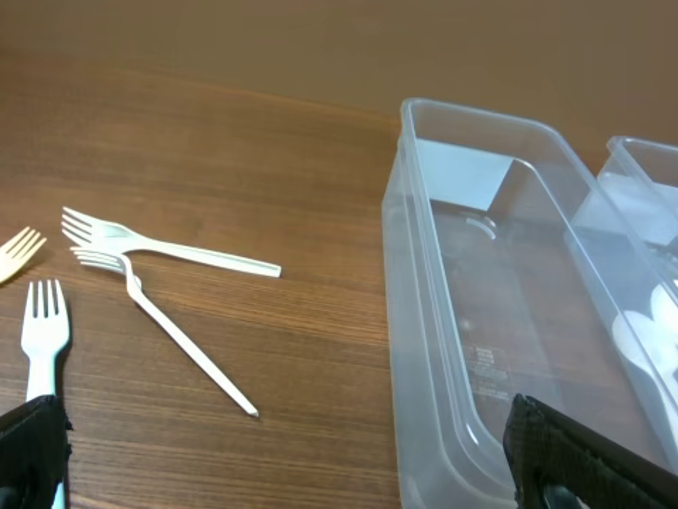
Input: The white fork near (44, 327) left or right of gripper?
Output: left
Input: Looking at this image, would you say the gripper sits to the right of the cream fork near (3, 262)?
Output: yes
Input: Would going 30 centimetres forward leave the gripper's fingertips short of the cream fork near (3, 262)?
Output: no
